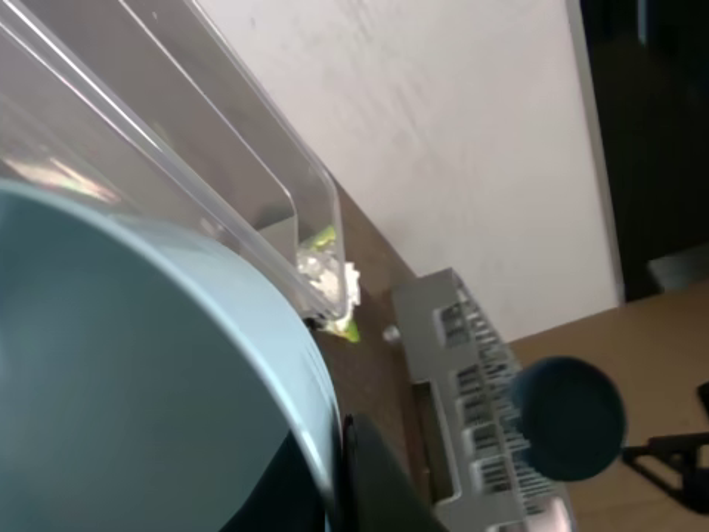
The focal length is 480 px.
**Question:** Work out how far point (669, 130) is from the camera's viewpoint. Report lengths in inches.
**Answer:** Roughly 31.2 in.

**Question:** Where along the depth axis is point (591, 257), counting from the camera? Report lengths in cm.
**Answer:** Roughly 99.2 cm.

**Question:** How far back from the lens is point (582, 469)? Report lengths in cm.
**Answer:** Roughly 74.4 cm.

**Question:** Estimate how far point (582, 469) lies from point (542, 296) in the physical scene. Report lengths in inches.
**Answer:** Roughly 17.0 in.

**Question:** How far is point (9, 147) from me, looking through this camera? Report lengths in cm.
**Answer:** Roughly 18.4 cm.

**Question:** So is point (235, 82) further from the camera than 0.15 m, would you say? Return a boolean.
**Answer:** True

